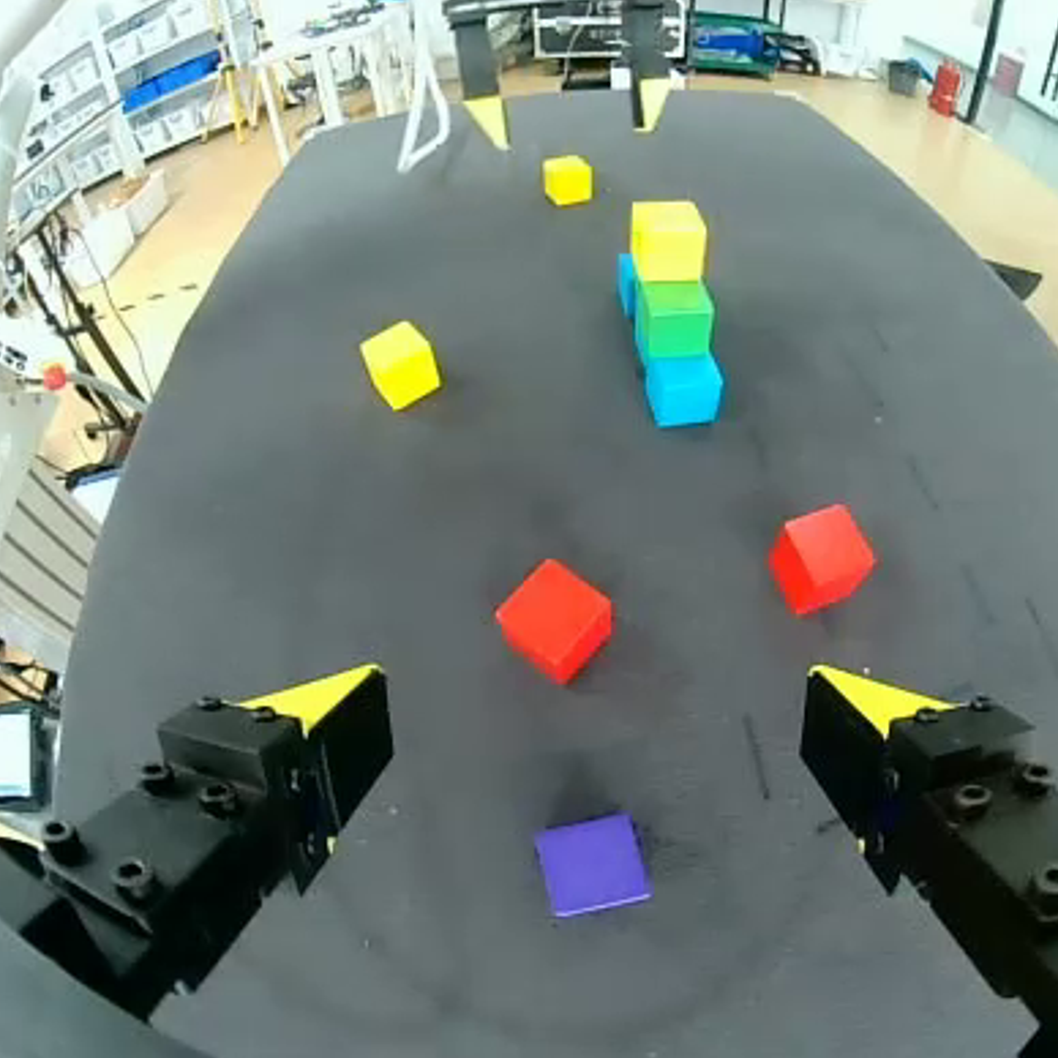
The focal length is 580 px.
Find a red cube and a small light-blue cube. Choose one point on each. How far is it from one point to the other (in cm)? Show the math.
Red cube: pixel (554, 617), depth ~ 19.8 cm
Small light-blue cube: pixel (683, 385), depth ~ 27.0 cm
Offset in the image plane ~ 10.7 cm
Depth offset = 27.0 - 19.8 = 7.2 cm
Distance = sqrt(offset in the image plane**2 + depth offset**2) = sqrt(10.7**2 + 7.2**2) = 12.9 cm
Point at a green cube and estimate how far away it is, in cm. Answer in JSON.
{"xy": [674, 309], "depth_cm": 25.7}
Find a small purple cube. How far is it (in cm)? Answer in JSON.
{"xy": [590, 860], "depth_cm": 14.7}
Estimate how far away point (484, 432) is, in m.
0.288
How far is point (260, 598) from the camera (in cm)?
22.7
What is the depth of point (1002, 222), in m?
2.112
